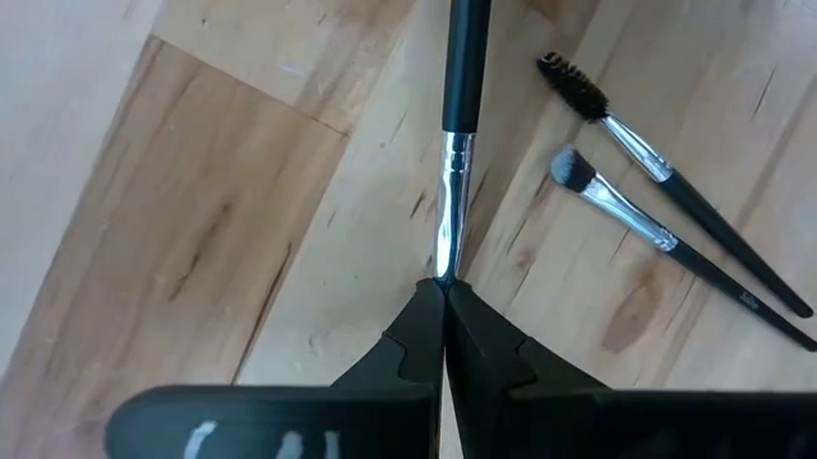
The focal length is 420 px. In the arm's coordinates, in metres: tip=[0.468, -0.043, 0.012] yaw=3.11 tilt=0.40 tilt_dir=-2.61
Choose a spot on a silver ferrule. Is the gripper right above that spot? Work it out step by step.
Silver ferrule: at (446, 256)
Going straight down, the gripper lands at: (444, 302)
Gap right in the image ≈ -0.001 m
Gap up in the image ≈ 0.013 m
Image right, in the arm's axes = (cos(yaw), sin(yaw)) = (cos(3.11), sin(3.11)) = (-1.000, 0.032)
Image up, in the arm's axes = (-sin(yaw), cos(yaw)) = (-0.032, -1.000)
Move = gap right × image right + gap up × image up = -0.001 × (-1.000, 0.032) + 0.013 × (-0.032, -1.000) = (0.001, -0.013) m
Target = tip + move = (0.468, -0.043) + (0.001, -0.013) = (0.469, -0.056) m
Length of the move = √(0.001² + (-0.013)²) = 0.013 m
Lined up (within 0.02 m)? 0.013 < 0.02, so yes
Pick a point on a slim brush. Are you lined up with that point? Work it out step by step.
Slim brush: at (458, 77)
Going straight down, the gripper lands at: (444, 302)
Gap right in the image ≈ -0.003 m
Gap up in the image ≈ 0.056 m
Image right, in the arm's axes = (cos(yaw), sin(yaw)) = (cos(3.11), sin(3.11)) = (-1.000, 0.032)
Image up, in the arm's axes = (-sin(yaw), cos(yaw)) = (-0.032, -1.000)
Move = gap right × image right + gap up × image up = -0.003 × (-1.000, 0.032) + 0.056 × (-0.032, -1.000) = (0.001, -0.056) m
Target = tip + move = (0.468, -0.043) + (0.001, -0.056) = (0.469, -0.099) m
Length of the move = √(0.001² + (-0.056)²) = 0.056 m
Lined up (within 0.02 m)? 0.056 ≥ 0.02, so no
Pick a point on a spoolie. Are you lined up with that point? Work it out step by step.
Spoolie: at (599, 107)
Going straight down, the gripper lands at: (444, 302)
Gap right in the image ≈ 0.039 m
Gap up in the image ≈ 0.051 m
Image right, in the arm's axes = (cos(yaw), sin(yaw)) = (cos(3.11), sin(3.11)) = (-1.000, 0.032)
Image up, in the arm's axes = (-sin(yaw), cos(yaw)) = (-0.032, -1.000)
Move = gap right × image right + gap up × image up = 0.039 × (-1.000, 0.032) + 0.051 × (-0.032, -1.000) = (-0.041, -0.050) m
Target = tip + move = (0.468, -0.043) + (-0.041, -0.050) = (0.427, -0.093) m
Length of the move = √((-0.041)² + (-0.050)²) = 0.065 m
Lined up (within 0.02 m)? 0.065 ≥ 0.02, so no
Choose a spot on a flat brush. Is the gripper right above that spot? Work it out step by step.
Flat brush: at (638, 222)
Going straight down, the gripper lands at: (444, 302)
Gap right in the image ≈ 0.061 m
Gap up in the image ≈ 0.020 m
Image right, in the arm's axes = (cos(yaw), sin(yaw)) = (cos(3.11), sin(3.11)) = (-1.000, 0.032)
Image up, in the arm's axes = (-sin(yaw), cos(yaw)) = (-0.032, -1.000)
Move = gap right × image right + gap up × image up = 0.061 × (-1.000, 0.032) + 0.020 × (-0.032, -1.000) = (-0.062, -0.018) m
Target = tip + move = (0.468, -0.043) + (-0.062, -0.018) = (0.406, -0.061) m
Length of the move = √((-0.062)² + (-0.018)²) = 0.065 m
Lined up (within 0.02 m)? 0.065 ≥ 0.02, so no
